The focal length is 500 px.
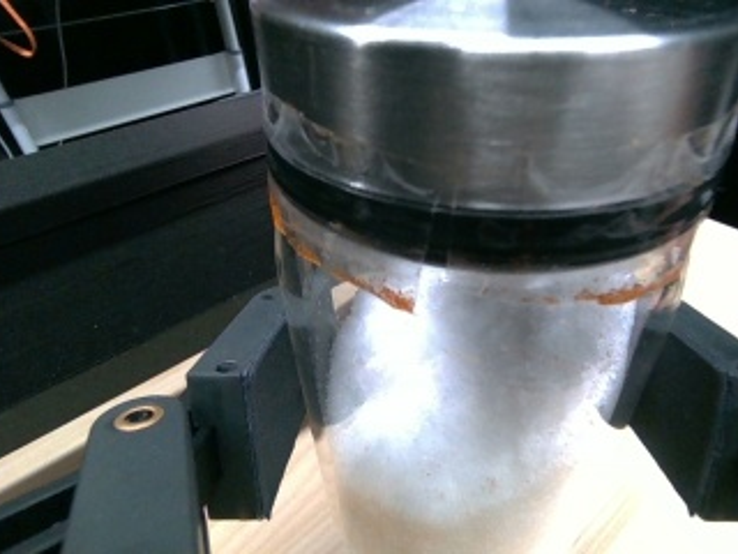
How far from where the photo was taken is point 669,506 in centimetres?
28.4

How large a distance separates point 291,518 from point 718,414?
0.957 feet

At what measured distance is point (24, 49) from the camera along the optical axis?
1610 mm

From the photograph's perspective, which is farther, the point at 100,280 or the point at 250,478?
the point at 100,280

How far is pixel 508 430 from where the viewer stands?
0.069 m

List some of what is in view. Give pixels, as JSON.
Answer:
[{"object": "clear jar", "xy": [483, 347]}]

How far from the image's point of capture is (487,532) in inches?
3.11

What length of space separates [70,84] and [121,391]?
6.356ft

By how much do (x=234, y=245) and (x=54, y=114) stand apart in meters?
1.837

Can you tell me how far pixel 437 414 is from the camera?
0.069m

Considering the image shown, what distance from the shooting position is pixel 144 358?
0.167 m

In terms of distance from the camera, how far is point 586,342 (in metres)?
0.062

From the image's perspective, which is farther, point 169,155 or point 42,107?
point 42,107

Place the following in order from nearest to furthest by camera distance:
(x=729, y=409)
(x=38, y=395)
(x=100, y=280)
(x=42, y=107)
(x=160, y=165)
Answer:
(x=729, y=409)
(x=38, y=395)
(x=100, y=280)
(x=160, y=165)
(x=42, y=107)

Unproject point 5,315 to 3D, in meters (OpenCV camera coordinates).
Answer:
(-0.123, 0.013, 0.181)

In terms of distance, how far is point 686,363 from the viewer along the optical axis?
7.4cm

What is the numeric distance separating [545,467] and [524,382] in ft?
0.061

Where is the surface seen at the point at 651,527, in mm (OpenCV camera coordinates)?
(166, 147, 277)
